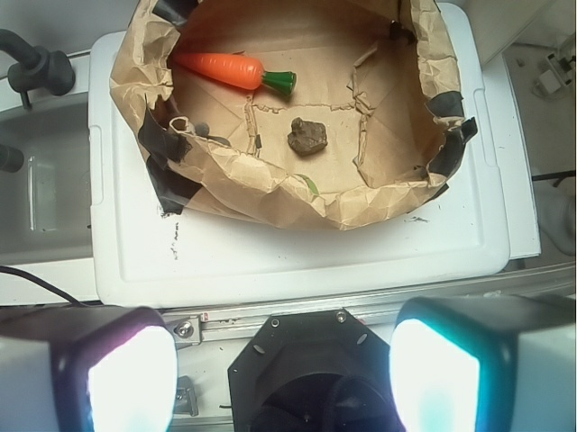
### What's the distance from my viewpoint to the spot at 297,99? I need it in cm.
30.1

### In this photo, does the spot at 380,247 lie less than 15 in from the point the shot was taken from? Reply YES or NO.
YES

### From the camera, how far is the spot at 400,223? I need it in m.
0.287

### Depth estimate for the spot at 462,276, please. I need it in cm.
28.2

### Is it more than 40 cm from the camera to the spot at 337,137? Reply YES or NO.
NO

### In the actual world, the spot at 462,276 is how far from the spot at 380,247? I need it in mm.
87

